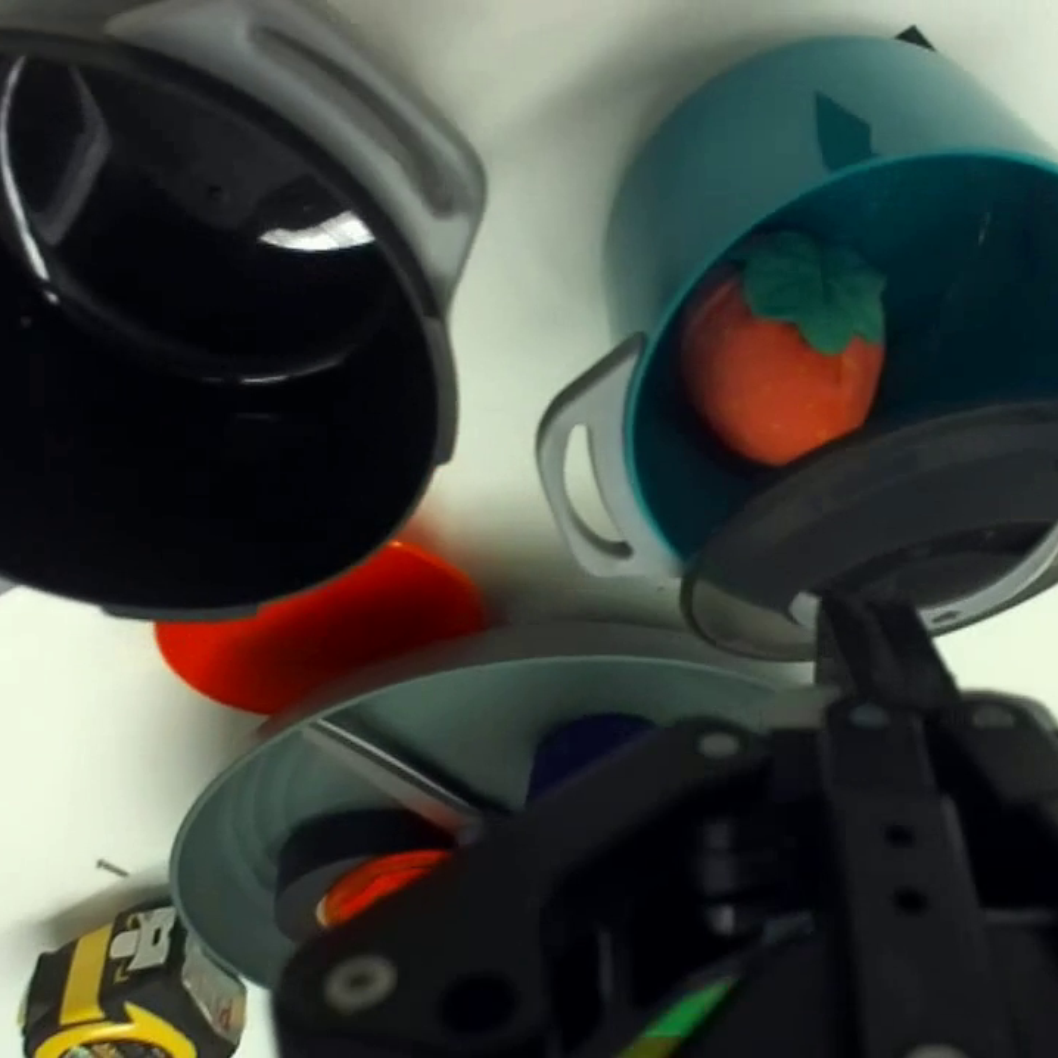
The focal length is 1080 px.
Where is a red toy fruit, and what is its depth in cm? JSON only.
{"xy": [784, 319], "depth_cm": 24.4}
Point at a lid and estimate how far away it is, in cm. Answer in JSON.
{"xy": [961, 506], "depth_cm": 22.2}
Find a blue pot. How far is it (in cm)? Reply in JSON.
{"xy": [843, 142], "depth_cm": 19.9}
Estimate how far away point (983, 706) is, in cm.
13.0
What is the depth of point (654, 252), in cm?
21.8
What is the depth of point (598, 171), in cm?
26.1
